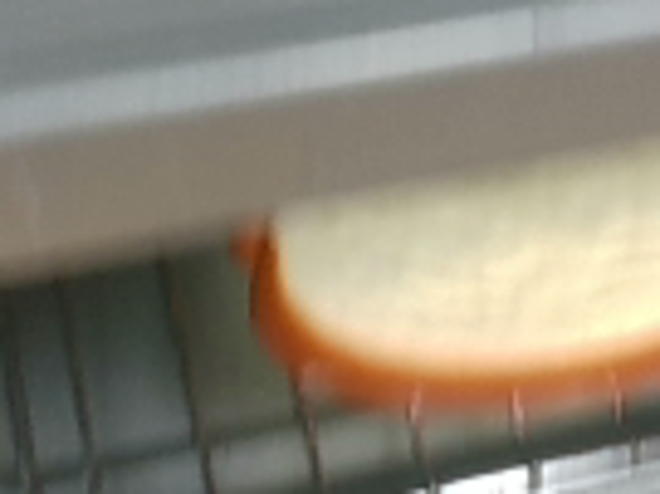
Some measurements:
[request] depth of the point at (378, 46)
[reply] Somewhere near 6.3 inches.
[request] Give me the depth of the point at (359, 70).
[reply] Roughly 6.2 inches from the viewpoint.
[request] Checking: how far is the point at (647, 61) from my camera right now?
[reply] The camera is 6.6 inches from the point at (647, 61).
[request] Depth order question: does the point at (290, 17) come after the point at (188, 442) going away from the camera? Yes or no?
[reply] No.
